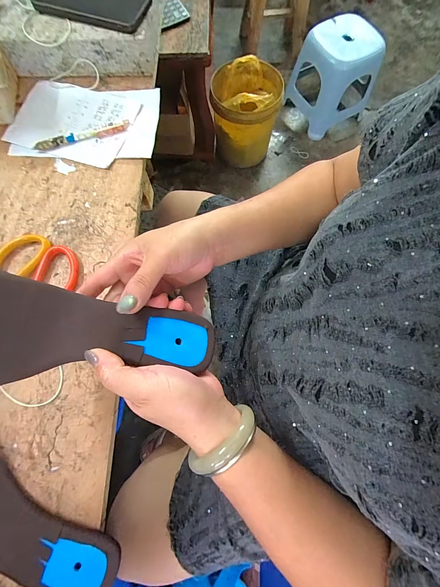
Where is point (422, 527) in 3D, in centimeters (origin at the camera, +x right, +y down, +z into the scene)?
(9.9, 11.4, 13.2)

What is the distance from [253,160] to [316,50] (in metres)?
0.458

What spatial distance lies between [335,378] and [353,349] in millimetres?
26

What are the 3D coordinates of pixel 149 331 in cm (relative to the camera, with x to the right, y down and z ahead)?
(-6.4, 3.4, 24.3)

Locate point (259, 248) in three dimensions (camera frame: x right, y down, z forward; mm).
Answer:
(48, -55, 326)

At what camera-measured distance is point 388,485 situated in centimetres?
14.8

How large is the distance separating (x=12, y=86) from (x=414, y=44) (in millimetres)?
2016

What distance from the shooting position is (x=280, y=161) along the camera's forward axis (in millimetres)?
1250

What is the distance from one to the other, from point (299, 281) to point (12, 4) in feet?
1.969

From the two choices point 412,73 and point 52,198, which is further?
point 412,73

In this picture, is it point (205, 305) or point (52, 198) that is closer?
point (52, 198)

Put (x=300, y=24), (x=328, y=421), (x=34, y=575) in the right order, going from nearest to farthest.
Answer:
(x=328, y=421) → (x=34, y=575) → (x=300, y=24)

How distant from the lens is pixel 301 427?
0.250m

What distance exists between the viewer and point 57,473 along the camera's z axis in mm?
282

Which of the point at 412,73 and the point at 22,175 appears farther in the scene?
the point at 412,73

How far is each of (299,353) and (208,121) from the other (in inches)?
43.16

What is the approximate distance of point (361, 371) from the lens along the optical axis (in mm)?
183

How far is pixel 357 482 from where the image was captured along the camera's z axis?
163mm

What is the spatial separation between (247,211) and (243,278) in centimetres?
20.6

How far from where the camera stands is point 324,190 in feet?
1.058

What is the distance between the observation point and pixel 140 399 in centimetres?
20.4

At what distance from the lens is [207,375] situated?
255 millimetres

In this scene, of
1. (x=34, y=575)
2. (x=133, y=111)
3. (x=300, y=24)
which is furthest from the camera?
(x=300, y=24)
